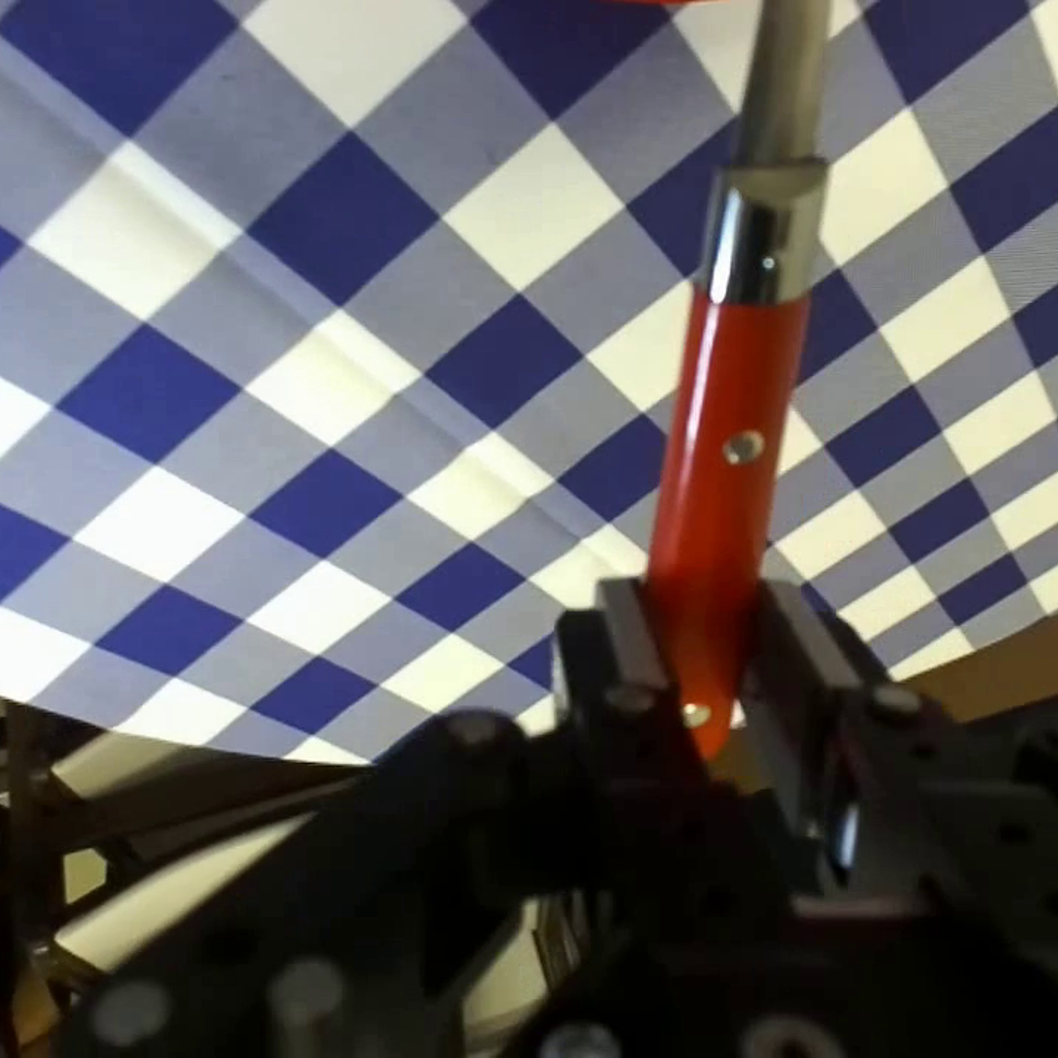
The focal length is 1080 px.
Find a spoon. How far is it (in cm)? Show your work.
Pixel: (744, 366)
Edges: (681, 365), (795, 384)
Size in pixels = sqrt((795 - 681)^2 + (384 - 365)^2) = 116 px
True size: about 1.5 cm
Depth = focal length * true size / size in pixels = 1080 * 1.5 / 116 = 14.0 cm
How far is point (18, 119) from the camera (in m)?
0.281
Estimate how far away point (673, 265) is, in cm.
37.3
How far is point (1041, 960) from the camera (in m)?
0.083
